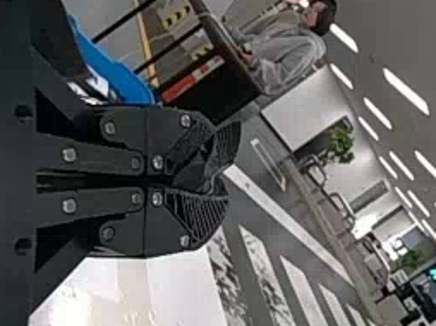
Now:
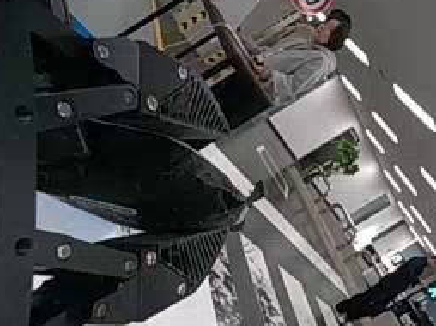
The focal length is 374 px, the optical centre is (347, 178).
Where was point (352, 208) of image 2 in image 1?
[350, 196]
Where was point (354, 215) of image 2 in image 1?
[352, 203]
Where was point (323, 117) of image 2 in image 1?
[315, 107]
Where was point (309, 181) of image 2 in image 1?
[306, 172]
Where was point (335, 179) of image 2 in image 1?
[331, 168]
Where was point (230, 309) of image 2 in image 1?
[235, 300]
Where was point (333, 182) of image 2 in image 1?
[330, 172]
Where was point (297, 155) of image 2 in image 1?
[292, 147]
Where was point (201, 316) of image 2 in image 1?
[204, 291]
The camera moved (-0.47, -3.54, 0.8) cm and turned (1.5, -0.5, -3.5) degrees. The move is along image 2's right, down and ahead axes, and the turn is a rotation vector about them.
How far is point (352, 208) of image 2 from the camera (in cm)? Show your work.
Match in image 1: (350, 196)
Lens distortion: small
With the camera's turn undone = (350, 196) rotated by (-1.5, 0.5, 3.5) degrees = (352, 206)
Parallax in y = 206 − 208 = -2 px, too small to triangulate
Depth by eye ≈ 833.1 cm
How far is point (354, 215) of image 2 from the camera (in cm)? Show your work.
Match in image 1: (352, 203)
Lens distortion: small
With the camera's turn undone = (352, 203) rotated by (-1.5, 0.5, 3.5) degrees = (353, 213)
Parallax in y = 213 − 215 = -2 px, too small to triangulate
Depth by eye ≈ 835.2 cm
